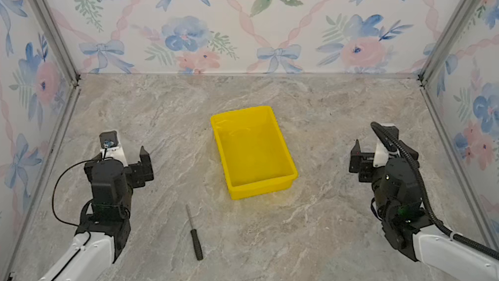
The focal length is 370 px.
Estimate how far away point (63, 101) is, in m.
1.222
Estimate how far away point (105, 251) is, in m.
0.593
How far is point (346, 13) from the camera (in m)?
1.083
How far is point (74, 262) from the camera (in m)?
0.531
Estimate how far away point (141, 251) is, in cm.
87.3
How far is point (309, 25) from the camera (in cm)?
111.4
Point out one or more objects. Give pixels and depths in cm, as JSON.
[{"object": "yellow plastic bin", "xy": [261, 163], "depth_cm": 100.1}]
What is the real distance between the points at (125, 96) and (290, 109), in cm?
52.2
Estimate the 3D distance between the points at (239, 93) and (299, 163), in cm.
30.7
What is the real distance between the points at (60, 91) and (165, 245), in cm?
63.6
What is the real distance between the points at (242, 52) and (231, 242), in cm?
59.6
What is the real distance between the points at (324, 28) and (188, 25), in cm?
41.4
